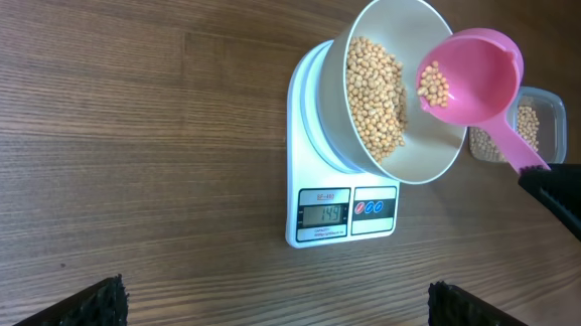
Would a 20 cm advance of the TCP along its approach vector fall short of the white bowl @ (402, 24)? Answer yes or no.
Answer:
Yes.
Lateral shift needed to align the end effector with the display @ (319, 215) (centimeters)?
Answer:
3.5 cm right.
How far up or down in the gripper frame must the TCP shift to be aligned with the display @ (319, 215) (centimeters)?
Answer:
It's 10.8 cm down in the gripper's frame.
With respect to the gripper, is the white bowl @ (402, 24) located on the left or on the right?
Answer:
Right for the white bowl @ (402, 24).
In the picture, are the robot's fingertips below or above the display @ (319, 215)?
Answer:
In the picture, the robot's fingertips are below the display @ (319, 215).
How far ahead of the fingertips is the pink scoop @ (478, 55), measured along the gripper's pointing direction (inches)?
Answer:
7.5 in.
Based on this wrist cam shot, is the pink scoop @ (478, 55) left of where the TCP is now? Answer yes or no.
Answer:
No.
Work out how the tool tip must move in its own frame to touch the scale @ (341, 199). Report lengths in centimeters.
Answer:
Move the gripper 6.0 cm right, 9.9 cm down and 23.6 cm forward.
